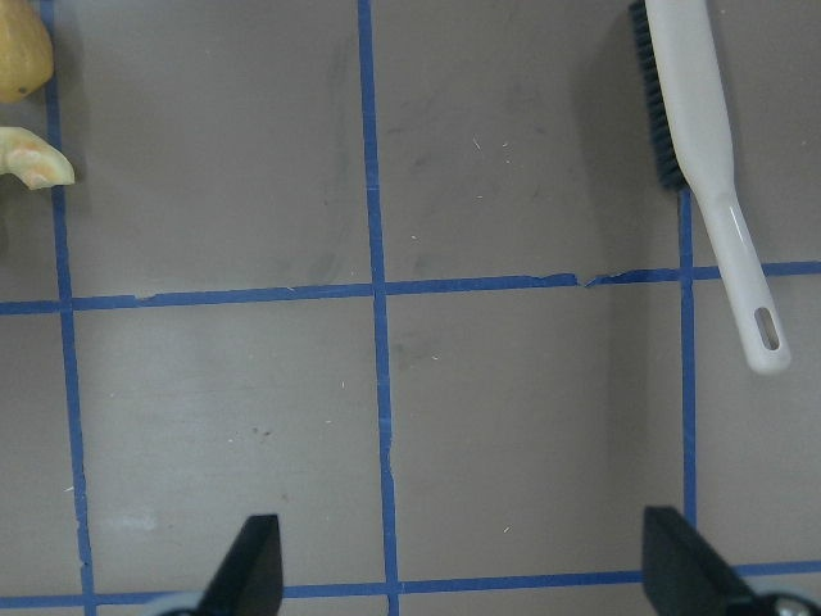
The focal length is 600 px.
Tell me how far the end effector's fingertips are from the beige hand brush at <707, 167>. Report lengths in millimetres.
About 338 millimetres straight-line.
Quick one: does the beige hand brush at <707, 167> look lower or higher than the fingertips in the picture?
The beige hand brush at <707, 167> is higher in the picture.
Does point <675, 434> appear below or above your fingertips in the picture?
Point <675, 434> appears above the fingertips in the picture.
